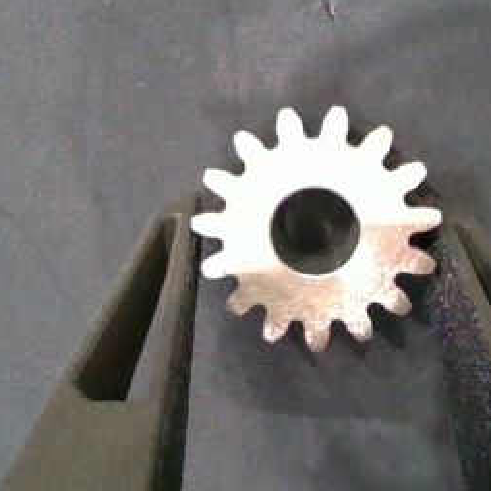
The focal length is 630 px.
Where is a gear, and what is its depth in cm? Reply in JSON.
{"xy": [316, 225], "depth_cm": 12.6}
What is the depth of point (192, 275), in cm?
10.6
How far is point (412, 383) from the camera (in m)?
0.134
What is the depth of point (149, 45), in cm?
12.6
